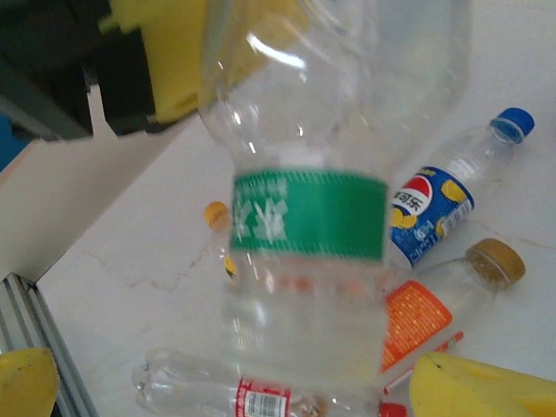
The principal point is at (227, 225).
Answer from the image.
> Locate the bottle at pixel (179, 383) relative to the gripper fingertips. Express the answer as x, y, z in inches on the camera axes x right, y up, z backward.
(-1.9, -4.9, -11.9)
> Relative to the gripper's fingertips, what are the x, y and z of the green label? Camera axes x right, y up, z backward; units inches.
(0.7, 1.4, 0.4)
